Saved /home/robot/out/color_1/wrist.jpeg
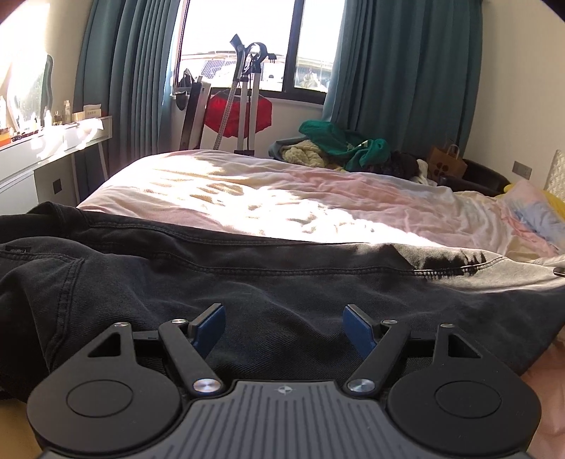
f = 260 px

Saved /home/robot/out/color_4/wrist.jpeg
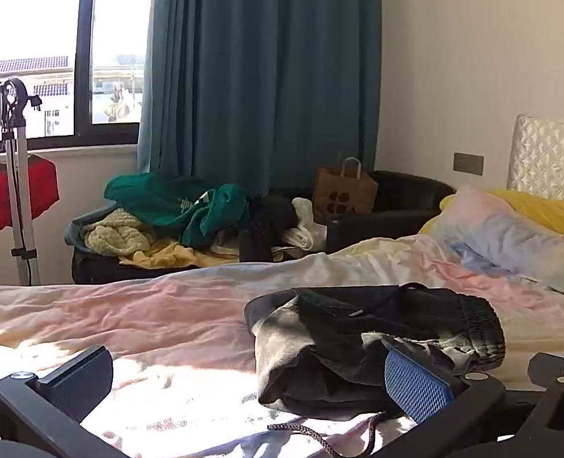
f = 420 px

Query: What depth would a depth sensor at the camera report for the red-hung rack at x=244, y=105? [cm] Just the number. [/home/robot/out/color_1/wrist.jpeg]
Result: 117.0
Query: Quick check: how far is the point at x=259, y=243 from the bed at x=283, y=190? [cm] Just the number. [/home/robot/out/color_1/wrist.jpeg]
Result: 28.0
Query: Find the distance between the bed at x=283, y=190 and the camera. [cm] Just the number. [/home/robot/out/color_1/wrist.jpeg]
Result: 56.6
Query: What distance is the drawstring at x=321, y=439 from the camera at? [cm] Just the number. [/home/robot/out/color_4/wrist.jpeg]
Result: 41.8
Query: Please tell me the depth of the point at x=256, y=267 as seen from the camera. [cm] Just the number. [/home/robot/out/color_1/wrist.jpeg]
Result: 28.1
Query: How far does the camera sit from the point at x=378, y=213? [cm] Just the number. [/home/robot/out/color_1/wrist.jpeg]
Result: 55.7
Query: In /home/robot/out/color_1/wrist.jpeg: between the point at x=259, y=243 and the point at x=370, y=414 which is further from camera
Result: point at x=259, y=243
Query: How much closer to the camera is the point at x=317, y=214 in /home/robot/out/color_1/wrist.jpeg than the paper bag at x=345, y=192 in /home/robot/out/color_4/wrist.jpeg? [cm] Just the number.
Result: 152.7
